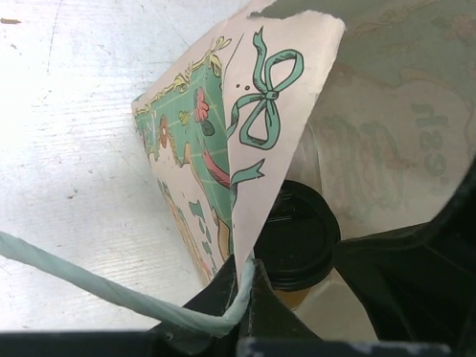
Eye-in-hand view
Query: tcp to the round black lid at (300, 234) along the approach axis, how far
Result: 84 mm more.
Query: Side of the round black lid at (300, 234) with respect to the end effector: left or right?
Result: Right.
